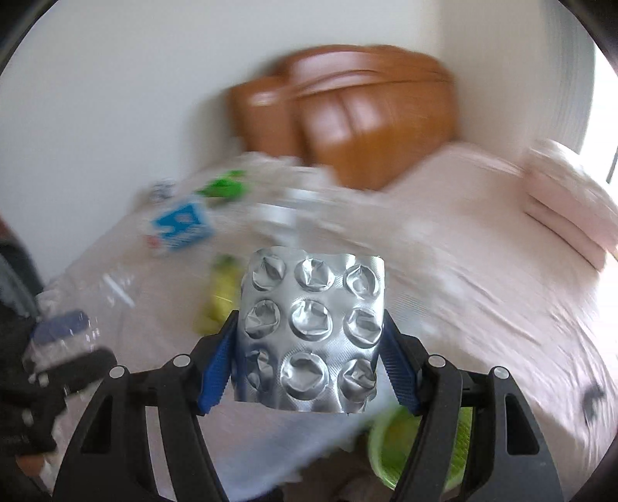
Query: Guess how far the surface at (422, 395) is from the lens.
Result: 6.1 centimeters
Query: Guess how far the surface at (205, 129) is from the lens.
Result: 52.2 centimeters
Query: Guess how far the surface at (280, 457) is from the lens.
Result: 19.2 centimeters
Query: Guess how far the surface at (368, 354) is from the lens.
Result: 8.6 centimeters
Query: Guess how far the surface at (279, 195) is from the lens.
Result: 41.6 centimeters
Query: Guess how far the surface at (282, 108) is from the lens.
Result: 52.4 centimeters
